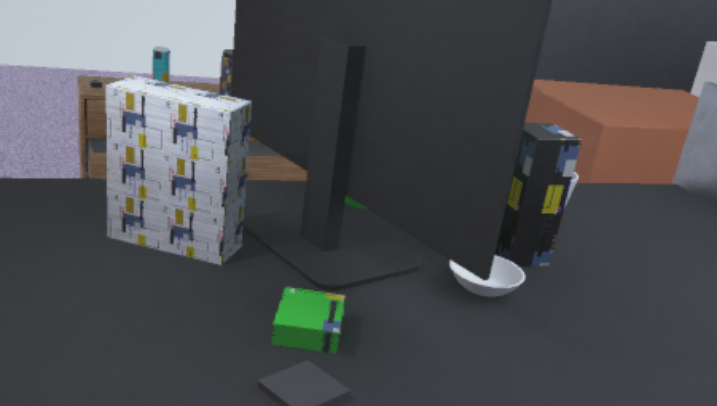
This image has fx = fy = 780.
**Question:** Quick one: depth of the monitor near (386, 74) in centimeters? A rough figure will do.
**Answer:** 93

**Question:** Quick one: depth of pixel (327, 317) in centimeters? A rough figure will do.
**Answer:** 85

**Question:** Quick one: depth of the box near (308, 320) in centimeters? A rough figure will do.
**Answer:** 84

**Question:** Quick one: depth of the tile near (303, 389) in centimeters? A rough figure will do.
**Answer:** 75

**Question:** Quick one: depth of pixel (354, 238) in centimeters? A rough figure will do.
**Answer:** 109

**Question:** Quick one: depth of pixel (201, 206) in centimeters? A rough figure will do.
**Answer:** 97

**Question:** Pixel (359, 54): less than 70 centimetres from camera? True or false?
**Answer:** false

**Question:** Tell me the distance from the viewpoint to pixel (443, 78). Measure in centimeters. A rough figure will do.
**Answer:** 86

